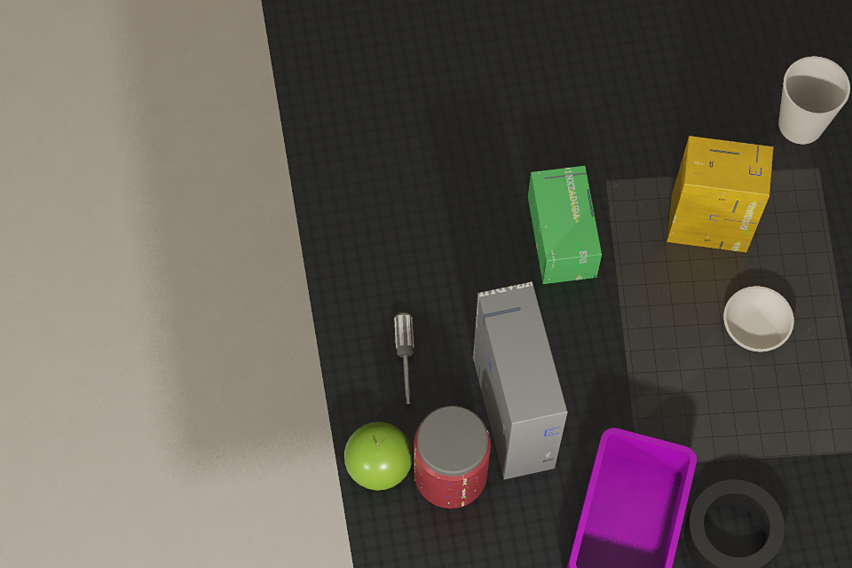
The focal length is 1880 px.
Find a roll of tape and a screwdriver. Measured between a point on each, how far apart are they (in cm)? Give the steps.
Roll of tape: at (742, 499), depth ≈ 218.5 cm
Screwdriver: at (405, 345), depth ≈ 226.7 cm
Gap across the image ≈ 43.1 cm
Depth gap = 226.7 - 218.5 = 8.2 cm
Distance = √(gap across the image² + depth gap²) = √(43.1² + 8.2²) = 43.9 cm
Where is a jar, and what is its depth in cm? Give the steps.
Pixel: (451, 456)
Edges: (414, 457), (489, 457)
Size in the image = 489 - 414 = 75 px
Physical size ≈ 8.4 cm
Distance from the camera = focal length × physical size / size in the image = 1880 × 8.4 / 75 = 210.6 cm
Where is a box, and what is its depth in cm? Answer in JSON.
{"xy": [518, 380], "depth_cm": 204.9}
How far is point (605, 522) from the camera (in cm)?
220.2
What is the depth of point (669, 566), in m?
2.093
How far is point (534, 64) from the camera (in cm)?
243.9
